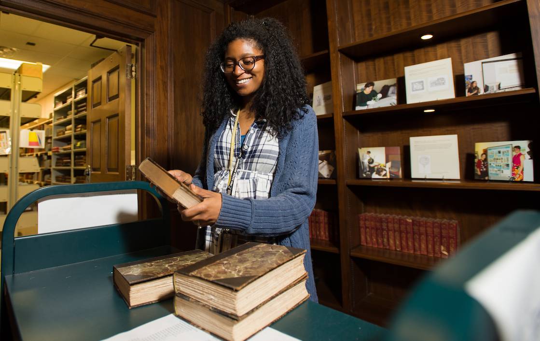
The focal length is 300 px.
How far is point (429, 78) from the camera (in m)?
1.923
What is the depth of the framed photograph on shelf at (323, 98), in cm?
244.9
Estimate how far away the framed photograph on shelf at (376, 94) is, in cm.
217.4
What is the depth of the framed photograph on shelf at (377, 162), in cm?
218.2
